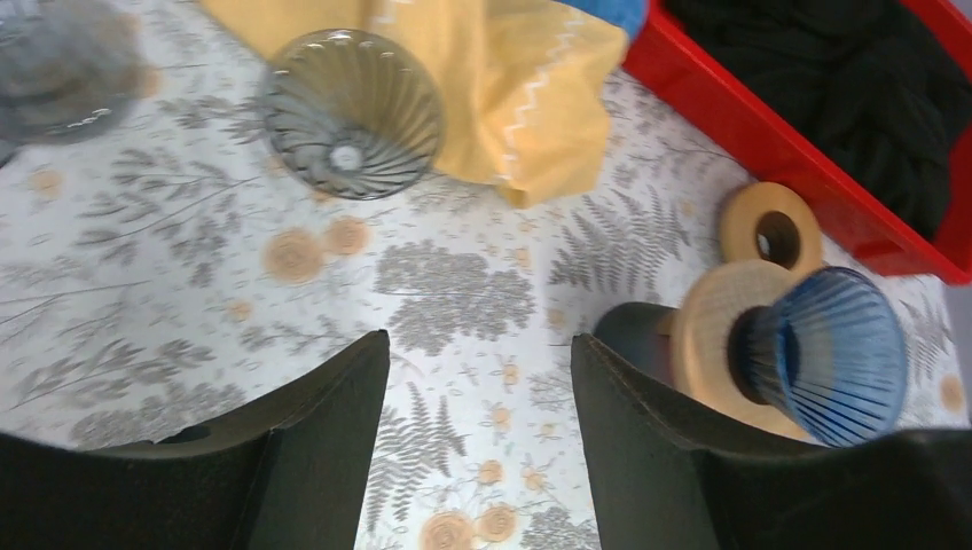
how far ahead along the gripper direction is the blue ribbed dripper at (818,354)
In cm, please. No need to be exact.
approx. 8 cm
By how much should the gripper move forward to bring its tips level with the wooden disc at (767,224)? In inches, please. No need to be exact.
approx. 11 in
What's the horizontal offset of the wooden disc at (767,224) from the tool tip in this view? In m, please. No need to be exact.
right by 0.28 m
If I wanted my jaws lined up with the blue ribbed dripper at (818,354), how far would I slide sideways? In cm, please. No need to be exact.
right by 21 cm
